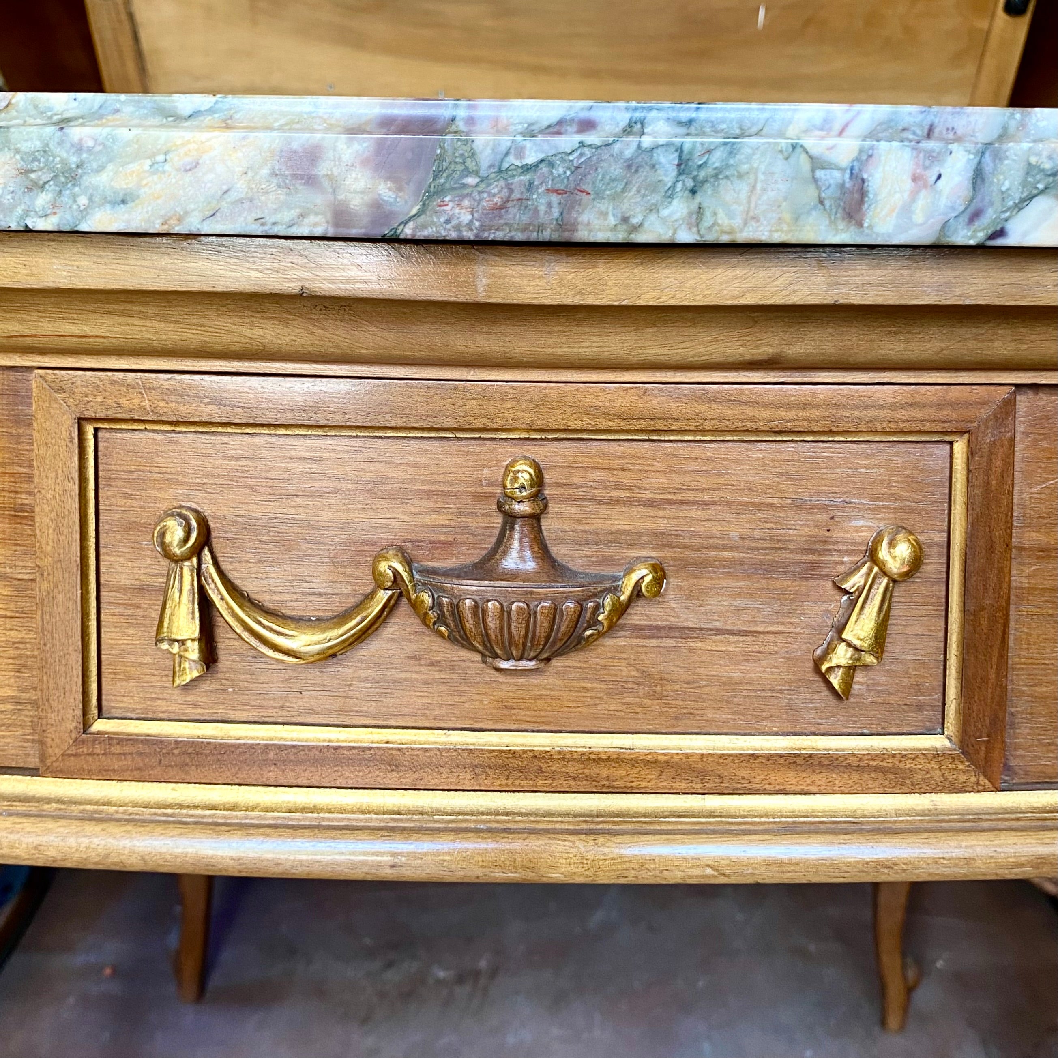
Wider than 6 centimeters? I mean the carved urn finial at (525, 587). Yes or no? yes
So how long's the wooden frame molding at (523, 749), in centimeters? Round it. approx. 29 centimeters
Camera-to-wooden frame molding at (523, 749) range, in centimeters? Round it. approx. 33 centimeters
Can you tell how far the gilt carved urn ornament at (447, 600) is from the camera, in centimeters? Round it. approx. 32 centimeters
